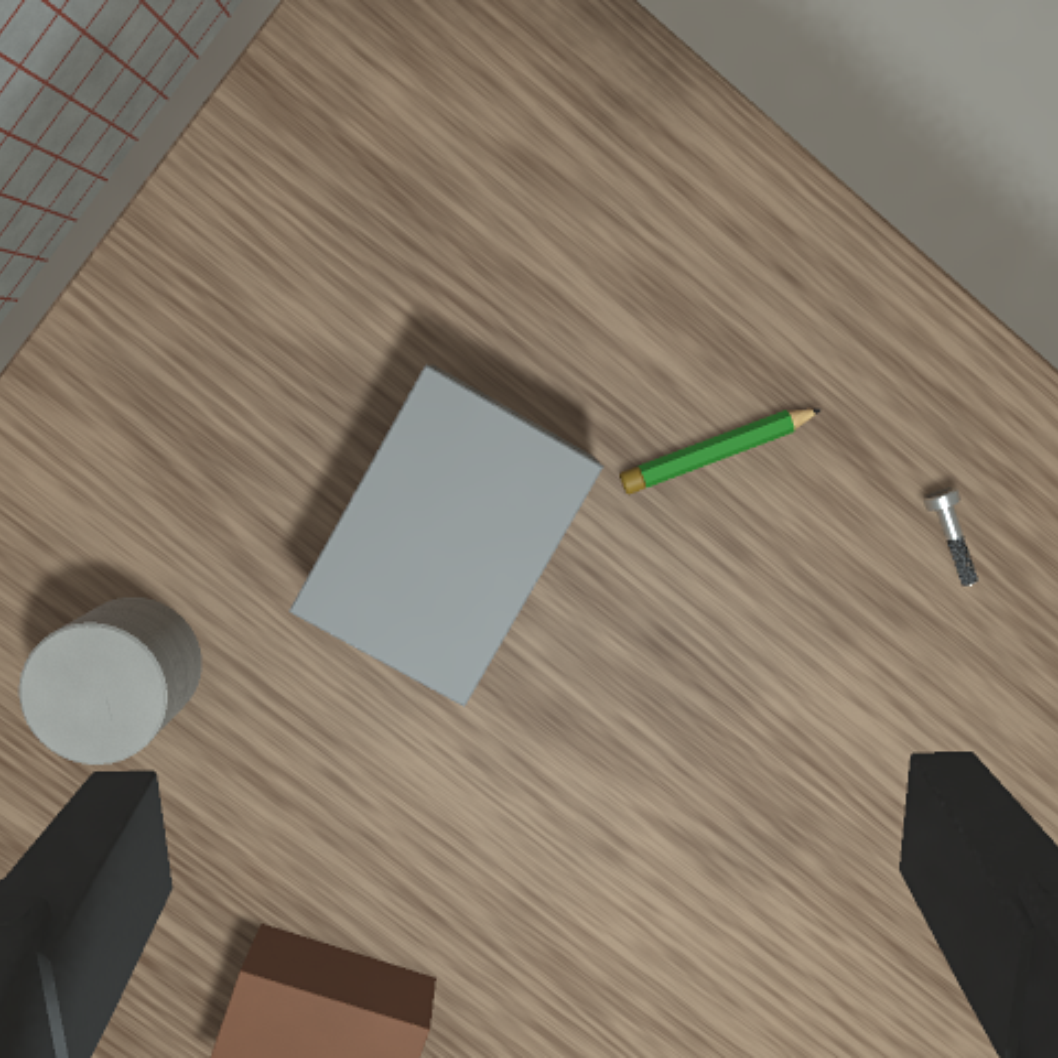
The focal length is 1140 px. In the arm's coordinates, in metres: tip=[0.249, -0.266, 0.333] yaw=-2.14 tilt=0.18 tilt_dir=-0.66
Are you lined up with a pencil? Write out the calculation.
Pencil: pixel (715, 450)
Spot straight below the gripper: (518, 536)
Error right in the image: about 0.087 m
Error up in the image: about 0.028 m
Image right, in the arm's axes = (cos(yaw), sin(yaw)) = (cos(-2.14), sin(-2.14)) = (-0.539, -0.842)
Image up, in the arm's axes = (-sin(yaw), cos(yaw)) = (0.842, -0.539)
Move = error right * image right + error up * image up = 0.087 * (-0.539, -0.842) + 0.028 * (0.842, -0.539) = (-0.023, -0.088) m
Goal = tip + move = (0.249, -0.266) + (-0.023, -0.088) = (0.226, -0.354) m
Distance to move = sqrt((-0.023)^2 + (-0.088)^2) = 0.091 m
Lined up (within 0.02 m)? 0.091 >= 0.02, so no
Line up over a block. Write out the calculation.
Block: pixel (322, 1003)
Spot straight below the gripper: (518, 536)
Error right in the image: about -0.088 m
Error up in the image: about -0.200 m
Image right, in the arm's axes = (cos(yaw), sin(yaw)) = (cos(-2.14), sin(-2.14)) = (-0.539, -0.842)
Image up, in the arm's axes = (-sin(yaw), cos(yaw)) = (0.842, -0.539)
Move = error right * image right + error up * image up = -0.088 * (-0.539, -0.842) + (-0.200) * (0.842, -0.539) = (-0.121, 0.182) m
Goal = tip + move = (0.249, -0.266) + (-0.121, 0.182) = (0.128, -0.084) m
Distance to move = sqrt((-0.121)^2 + 0.182^2) = 0.219 m
Lined up before moving (within 0.02 m)? 0.219 >= 0.02, so no
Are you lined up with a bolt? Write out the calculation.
Bolt: pixel (953, 532)
Spot straight below the gripper: (518, 536)
Error right in the image: about 0.190 m
Error up in the image: about -0.010 m
Image right, in the arm's axes = (cos(yaw), sin(yaw)) = (cos(-2.14), sin(-2.14)) = (-0.539, -0.842)
Image up, in the arm's axes = (-sin(yaw), cos(yaw)) = (0.842, -0.539)
Move = error right * image right + error up * image up = 0.190 * (-0.539, -0.842) + (-0.010) * (0.842, -0.539) = (-0.111, -0.155) m
Goal = tip + move = (0.249, -0.266) + (-0.111, -0.155) = (0.138, -0.421) m
Distance to move = sqrt((-0.111)^2 + (-0.155)^2) = 0.191 m
Lined up (within 0.02 m)? 0.191 >= 0.02, so no
